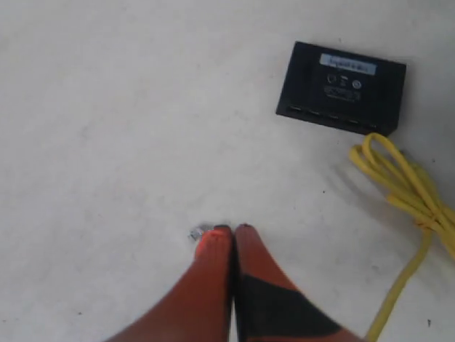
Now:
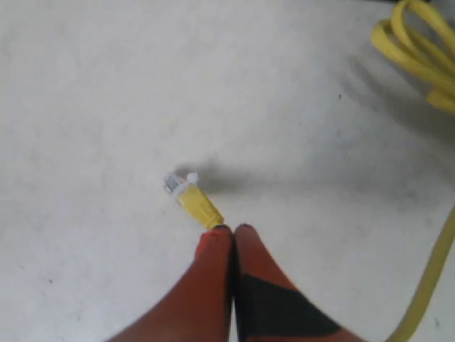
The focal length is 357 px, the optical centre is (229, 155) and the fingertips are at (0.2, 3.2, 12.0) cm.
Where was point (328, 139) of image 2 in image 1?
[314, 221]
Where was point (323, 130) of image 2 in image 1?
[311, 214]
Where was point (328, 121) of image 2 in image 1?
[314, 208]
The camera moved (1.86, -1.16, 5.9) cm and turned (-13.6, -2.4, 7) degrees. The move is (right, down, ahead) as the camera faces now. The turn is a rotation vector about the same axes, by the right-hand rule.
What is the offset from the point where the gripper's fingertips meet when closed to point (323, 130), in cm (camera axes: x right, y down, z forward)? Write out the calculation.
In image 1: (311, 214)
Lens distortion: small, but the shift is too small to rely on once the turn is undone
Depth ≈ 18.1 cm
Right of the camera = (x - centre x) * depth / focal length = (323 - 229) * 18.1 / 357 = 4.8 cm
Down from the camera = (y - centre y) * depth / focal length = (130 - 155) * 18.1 / 357 = -1.3 cm
Offset = (right, down, depth) - fingertips = (4.8, -1.3, 18.1) - (0.2, 3.2, 12.0) = (4.6, -4.5, 6.1) cm
Between the fingers? no
